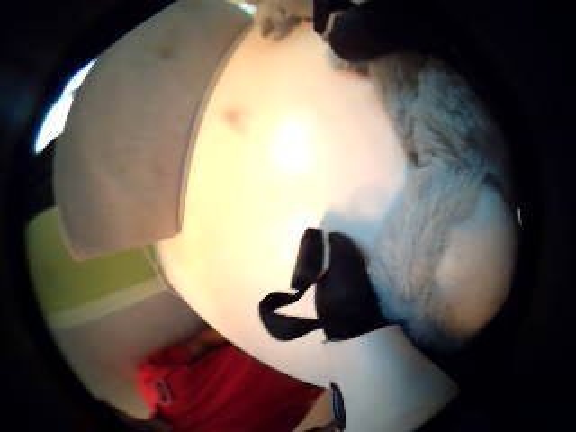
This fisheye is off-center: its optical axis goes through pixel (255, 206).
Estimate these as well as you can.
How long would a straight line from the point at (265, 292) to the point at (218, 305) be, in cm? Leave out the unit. 12.1
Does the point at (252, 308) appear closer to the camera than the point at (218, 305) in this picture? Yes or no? Yes
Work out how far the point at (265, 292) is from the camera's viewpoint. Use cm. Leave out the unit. 13.7
